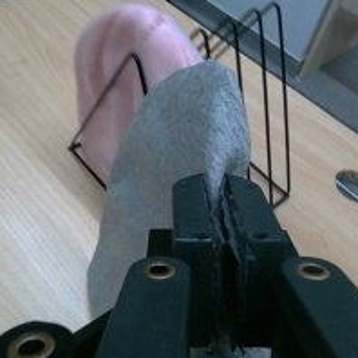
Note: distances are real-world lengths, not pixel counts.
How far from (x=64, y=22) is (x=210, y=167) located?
21.52 inches

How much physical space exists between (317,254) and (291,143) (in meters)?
0.156

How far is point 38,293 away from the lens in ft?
1.075

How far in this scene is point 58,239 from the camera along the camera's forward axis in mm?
361

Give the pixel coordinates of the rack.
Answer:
(266,102)

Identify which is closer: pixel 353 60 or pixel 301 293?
pixel 301 293

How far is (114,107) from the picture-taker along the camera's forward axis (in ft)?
1.062

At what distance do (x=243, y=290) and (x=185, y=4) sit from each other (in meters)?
1.958

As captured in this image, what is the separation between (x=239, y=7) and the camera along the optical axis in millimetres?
1654

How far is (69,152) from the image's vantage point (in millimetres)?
427

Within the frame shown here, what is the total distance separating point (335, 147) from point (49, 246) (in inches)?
14.31

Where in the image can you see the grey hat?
[177,147]

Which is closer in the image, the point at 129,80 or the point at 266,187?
the point at 129,80

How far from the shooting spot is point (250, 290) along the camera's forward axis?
0.076 metres

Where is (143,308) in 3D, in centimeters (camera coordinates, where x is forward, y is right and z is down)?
(6.0, -0.5, 2.0)

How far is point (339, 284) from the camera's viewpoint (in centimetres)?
6.5

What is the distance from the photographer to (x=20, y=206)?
0.376 meters

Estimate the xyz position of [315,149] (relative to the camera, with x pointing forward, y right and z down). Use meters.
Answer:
(0.494, 0.172, -0.037)
